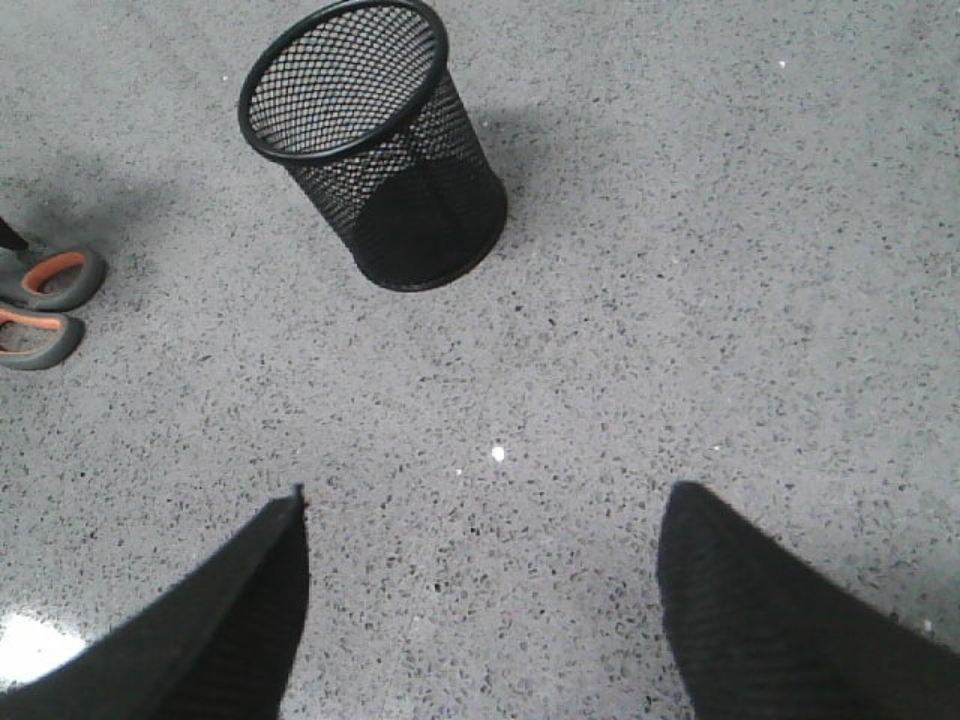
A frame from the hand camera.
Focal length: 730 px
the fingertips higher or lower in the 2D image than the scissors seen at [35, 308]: Lower.
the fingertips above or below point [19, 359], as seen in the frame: Below.
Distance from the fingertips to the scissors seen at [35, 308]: 40 centimeters.
